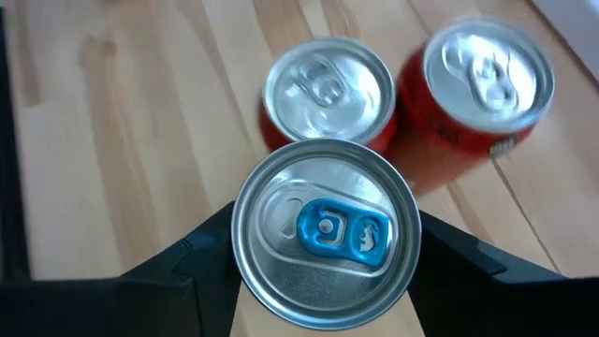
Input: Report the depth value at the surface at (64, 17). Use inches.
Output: Somewhere near 11.6 in.
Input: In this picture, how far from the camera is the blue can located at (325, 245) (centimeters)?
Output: Approximately 8.1 cm.
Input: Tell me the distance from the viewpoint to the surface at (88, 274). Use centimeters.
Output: Approximately 22.5 cm.
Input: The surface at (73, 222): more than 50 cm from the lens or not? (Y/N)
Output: N
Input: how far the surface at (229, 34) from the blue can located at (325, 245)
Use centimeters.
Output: Estimated: 25.9 cm.
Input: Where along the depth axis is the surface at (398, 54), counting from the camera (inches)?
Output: Around 10.7 in.
